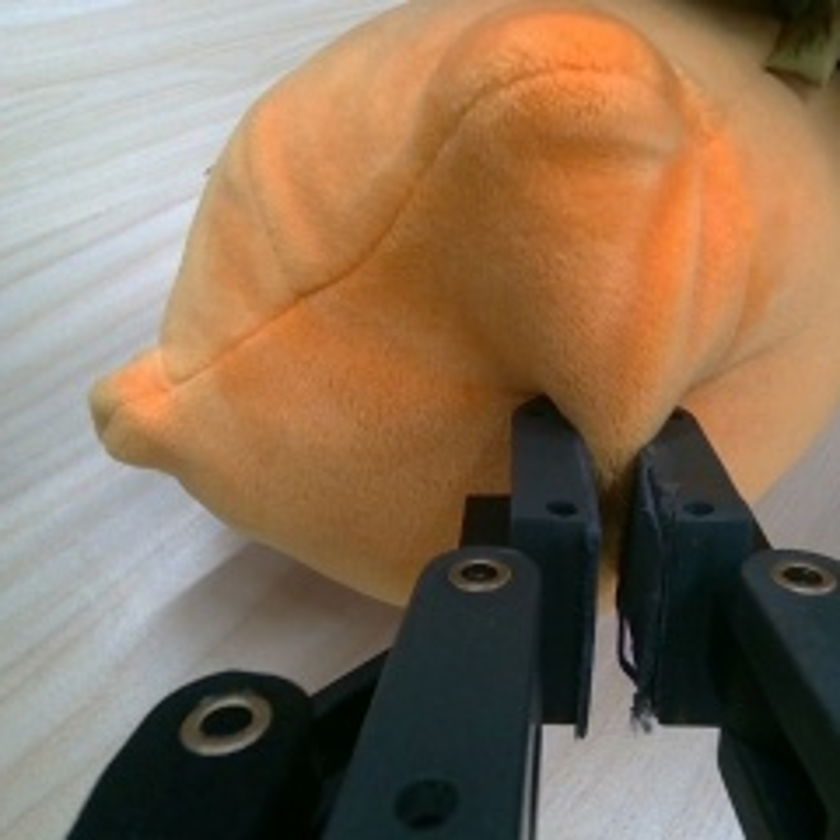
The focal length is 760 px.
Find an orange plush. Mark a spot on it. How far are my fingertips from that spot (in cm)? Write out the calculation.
Where the fingertips would meet: at (597, 470), depth: about 11.4 cm
Orange plush: at (540, 204), depth: about 8.3 cm
Ahead = object depth - fingertip depth = 8.3 - 11.4 = -3.1 cm
Right of the fingertips: about -0.9 cm
Down from the fingertips: about -3.1 cm
Straight-line distance = sqrt(ahead^2 + right^2 + down^2) = sqrt((-3.1)^2 + (-0.9)^2 + (-3.1)^2) = 4.5 cm
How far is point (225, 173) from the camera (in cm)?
10.7
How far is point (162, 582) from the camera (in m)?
0.154
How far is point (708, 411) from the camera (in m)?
0.110
